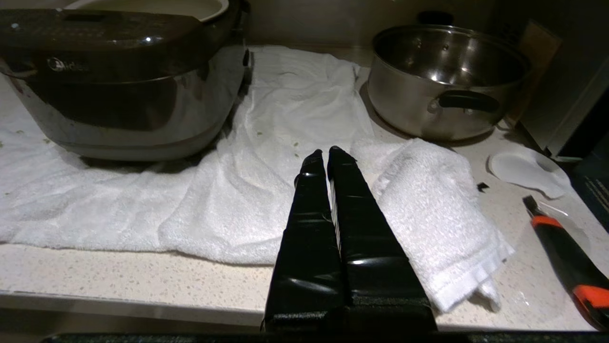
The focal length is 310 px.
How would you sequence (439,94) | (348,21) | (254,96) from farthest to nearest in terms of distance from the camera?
(348,21) > (254,96) > (439,94)

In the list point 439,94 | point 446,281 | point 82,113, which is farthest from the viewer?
point 439,94

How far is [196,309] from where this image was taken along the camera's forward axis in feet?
0.99

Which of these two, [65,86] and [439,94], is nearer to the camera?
[65,86]

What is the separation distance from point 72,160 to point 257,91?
317 millimetres

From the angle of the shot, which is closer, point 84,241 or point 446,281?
point 446,281

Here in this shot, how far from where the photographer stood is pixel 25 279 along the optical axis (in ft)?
1.06

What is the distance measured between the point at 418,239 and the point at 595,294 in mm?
183

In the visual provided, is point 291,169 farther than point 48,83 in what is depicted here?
Yes

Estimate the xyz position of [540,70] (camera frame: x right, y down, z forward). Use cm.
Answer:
(37.2, -15.8, 46.9)

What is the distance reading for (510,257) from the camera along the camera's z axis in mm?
344

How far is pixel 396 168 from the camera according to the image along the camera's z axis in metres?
0.37

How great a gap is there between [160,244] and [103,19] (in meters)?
0.26

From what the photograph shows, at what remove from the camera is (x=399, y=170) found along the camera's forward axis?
0.36 metres

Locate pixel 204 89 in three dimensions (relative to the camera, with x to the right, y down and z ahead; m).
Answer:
(-0.115, -0.096, 0.355)

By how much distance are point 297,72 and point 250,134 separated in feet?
0.71

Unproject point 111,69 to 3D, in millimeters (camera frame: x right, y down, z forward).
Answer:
(-197, -105, 311)

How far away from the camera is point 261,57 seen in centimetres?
66.1

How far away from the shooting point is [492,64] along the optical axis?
539 mm

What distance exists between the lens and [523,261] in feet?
1.12

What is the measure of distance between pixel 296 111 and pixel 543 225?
0.39 m

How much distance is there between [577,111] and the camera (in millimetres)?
405

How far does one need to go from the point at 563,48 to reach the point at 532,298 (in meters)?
0.36
